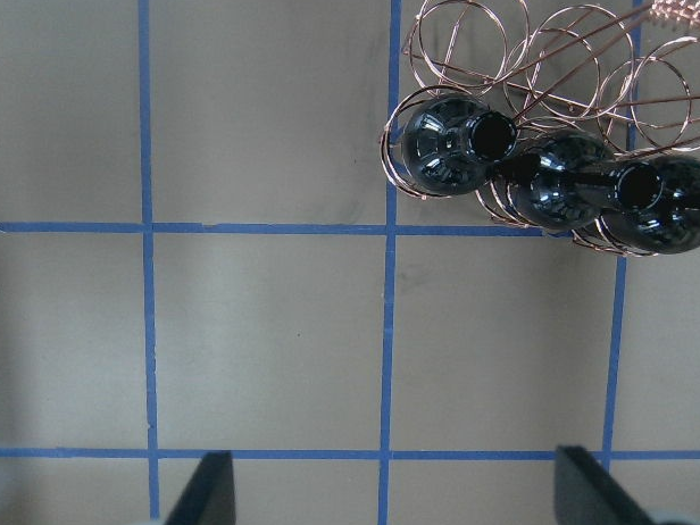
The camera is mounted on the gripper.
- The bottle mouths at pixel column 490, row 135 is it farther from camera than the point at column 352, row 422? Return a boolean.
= False
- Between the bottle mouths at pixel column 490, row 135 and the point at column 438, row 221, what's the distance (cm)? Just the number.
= 26.1
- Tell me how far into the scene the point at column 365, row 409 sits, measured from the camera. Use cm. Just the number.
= 55.9
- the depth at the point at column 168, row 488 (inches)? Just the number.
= 22.3
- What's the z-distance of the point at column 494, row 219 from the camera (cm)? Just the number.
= 53.7
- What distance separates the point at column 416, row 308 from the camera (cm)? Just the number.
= 54.8
